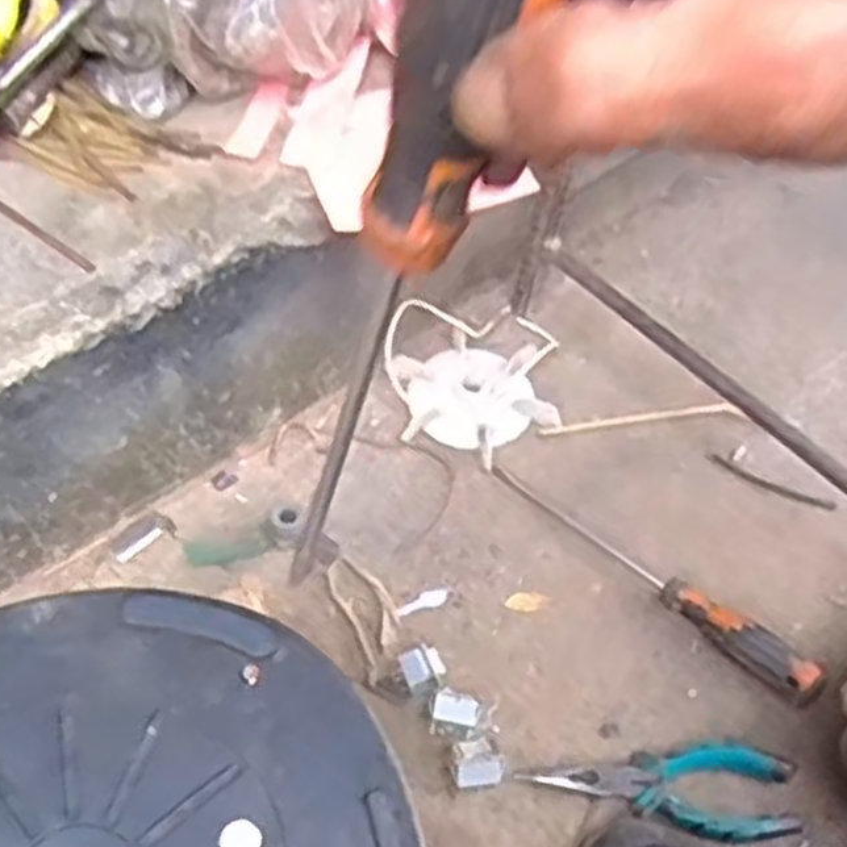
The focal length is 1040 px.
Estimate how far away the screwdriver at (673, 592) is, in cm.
68.5
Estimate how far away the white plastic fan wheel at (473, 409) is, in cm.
77.2
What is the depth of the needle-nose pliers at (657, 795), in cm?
61.4
